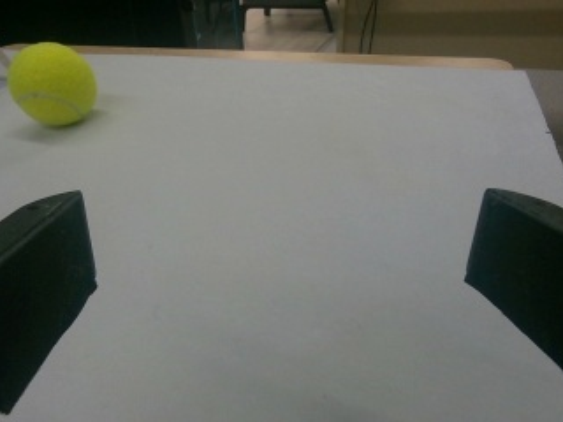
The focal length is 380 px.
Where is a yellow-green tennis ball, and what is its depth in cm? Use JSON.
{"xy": [51, 85], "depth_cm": 29.8}
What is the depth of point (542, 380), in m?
0.13
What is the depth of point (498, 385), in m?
0.13
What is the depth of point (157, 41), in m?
1.54
